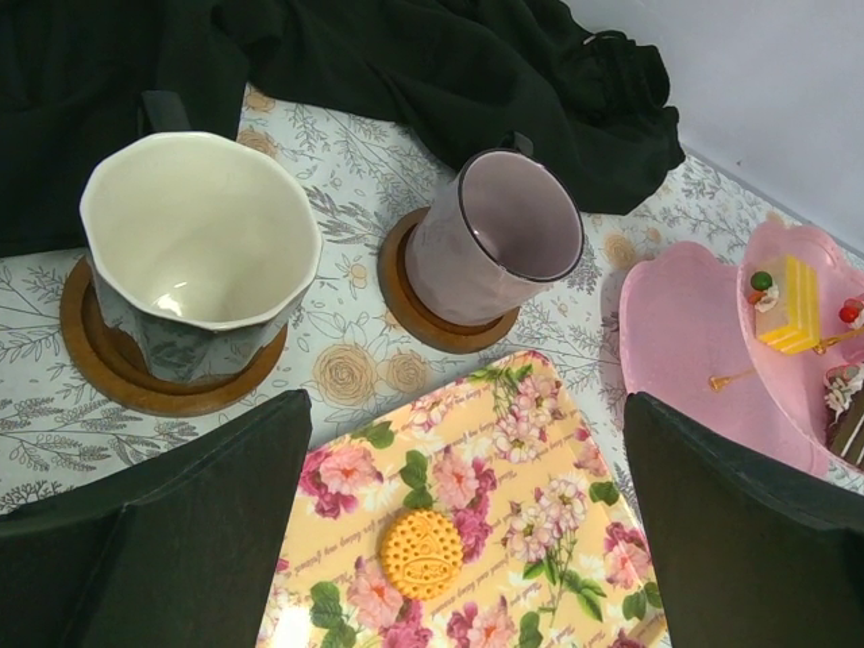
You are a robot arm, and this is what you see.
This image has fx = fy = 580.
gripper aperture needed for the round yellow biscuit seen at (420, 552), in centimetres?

That'd be about 4.6 cm.

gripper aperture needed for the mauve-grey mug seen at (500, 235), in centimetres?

That'd be about 8.0 cm.

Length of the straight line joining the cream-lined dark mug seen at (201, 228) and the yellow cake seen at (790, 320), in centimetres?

About 36.8 cm apart.

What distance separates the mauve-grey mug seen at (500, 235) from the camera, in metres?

It's about 0.405 m away.

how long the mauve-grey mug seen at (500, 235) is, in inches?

Around 4.5 in, longest side.

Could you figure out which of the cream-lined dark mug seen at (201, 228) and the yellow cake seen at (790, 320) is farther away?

The yellow cake is deeper.

